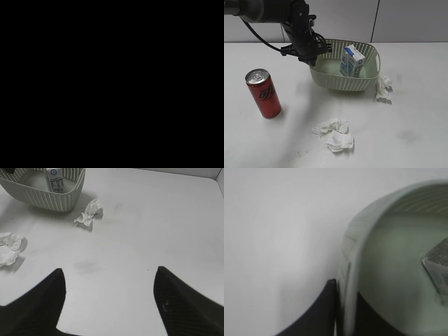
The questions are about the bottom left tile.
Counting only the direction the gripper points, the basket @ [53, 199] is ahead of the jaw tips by 32.3 cm.
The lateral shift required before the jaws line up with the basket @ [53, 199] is 13.2 cm to the left.
